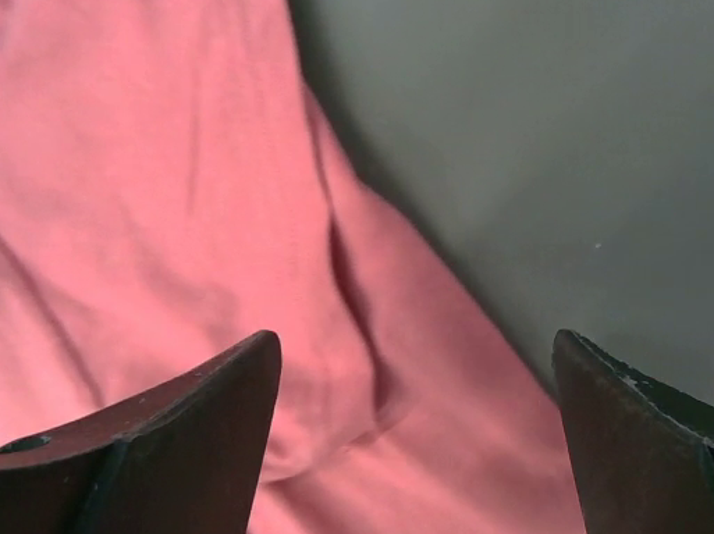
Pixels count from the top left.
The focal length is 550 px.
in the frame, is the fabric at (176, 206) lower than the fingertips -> No.
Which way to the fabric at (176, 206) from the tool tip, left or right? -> Left.
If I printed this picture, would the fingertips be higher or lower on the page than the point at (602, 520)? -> Higher.
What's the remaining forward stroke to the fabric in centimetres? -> 6 cm.
